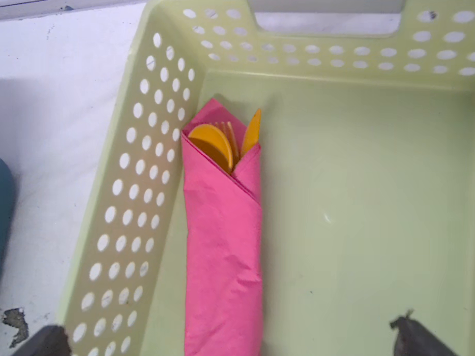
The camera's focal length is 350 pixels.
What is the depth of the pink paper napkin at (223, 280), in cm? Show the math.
Real size ≈ 4.7 cm
Edge pixels: (186, 281), (262, 279)
Apparent size = √((262 - 186)² + (281 - 279)²) = 76 px
Distance from the camera = focal length · real size / apparent size = 350 · 4.7 / 76 = 21.6 cm
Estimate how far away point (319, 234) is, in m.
0.224
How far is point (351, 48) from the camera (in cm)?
20.9
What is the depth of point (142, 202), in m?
0.224
